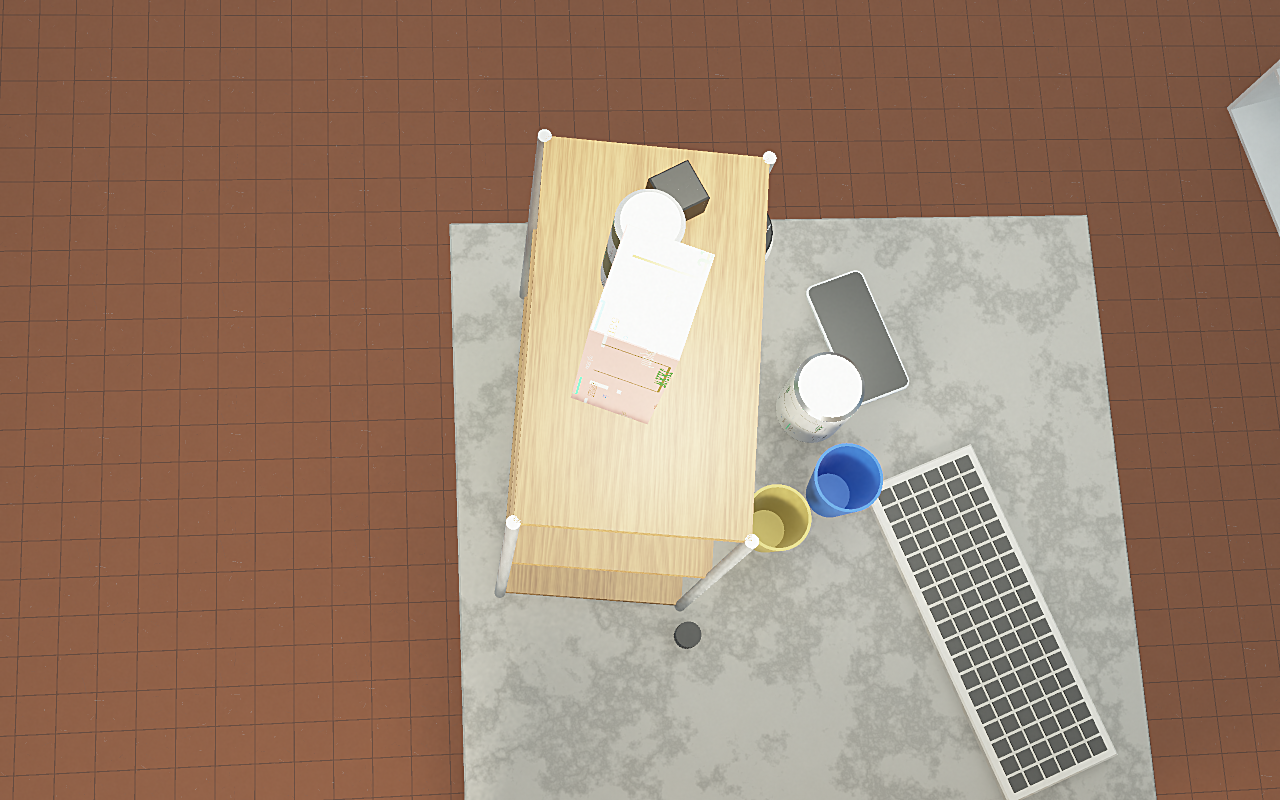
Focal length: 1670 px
**Question:** Camera-to-cap at (687, 635) range? Give it in metres.
**Answer:** 1.72 m.

**Question:** Range to the cube at (682, 188)? Give it in metres.
**Answer:** 1.34 m.

**Question:** In this image, which is closer: the spot at pixel (1018, 657) or the box at (641, 323)?
**Answer:** The box at (641, 323).

